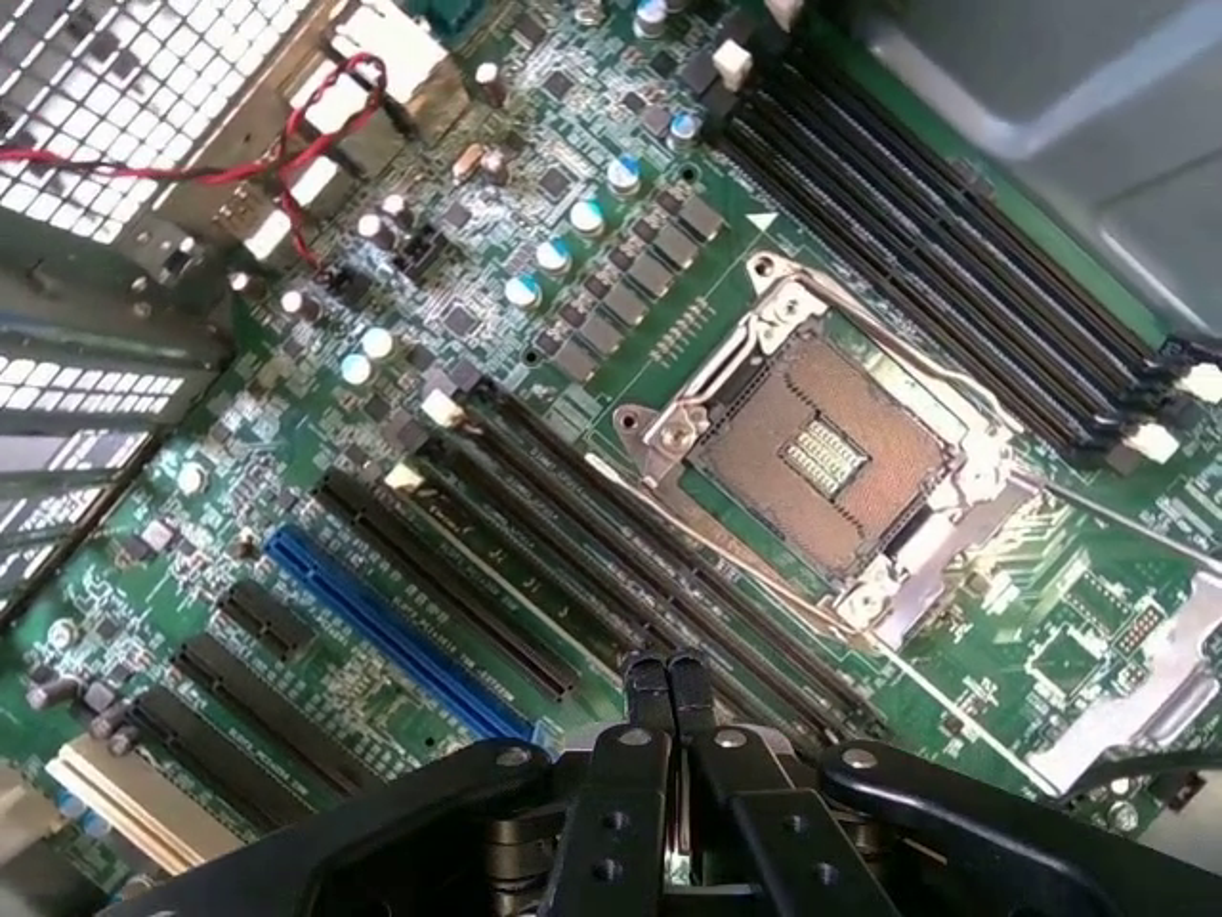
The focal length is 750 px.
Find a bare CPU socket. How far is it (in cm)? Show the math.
Location: (821, 449)
Opposite edges: (747, 389), (903, 524)
Span in pixels = sqrt((903 - 747)^2 + (524 - 389)^2) = 206 px
Physical span: about 5.7 cm
Distance = focal length * physical span / span in pixels = 750 * 5.7 / 206 = 20.8 cm
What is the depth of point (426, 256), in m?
0.198
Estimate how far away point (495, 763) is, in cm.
10.1
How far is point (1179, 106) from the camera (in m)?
0.152
